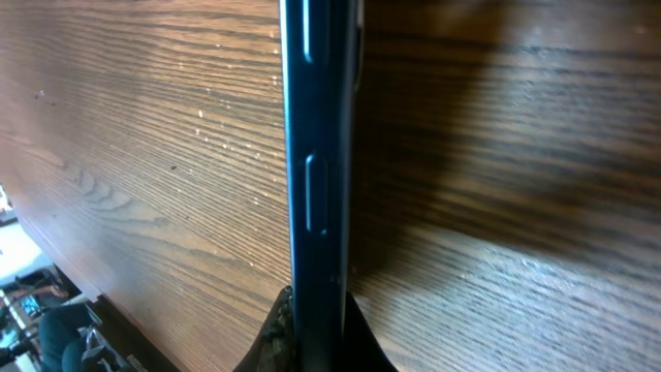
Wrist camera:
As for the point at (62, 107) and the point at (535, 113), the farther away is the point at (62, 107).
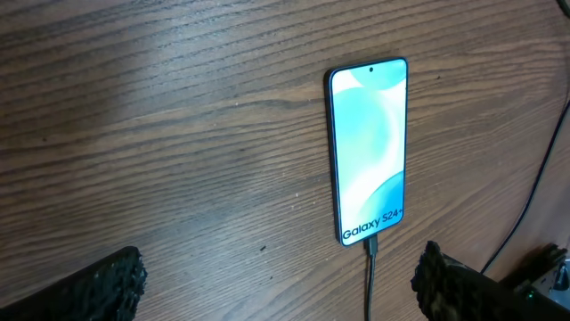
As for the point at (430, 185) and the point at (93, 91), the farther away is the point at (430, 185).
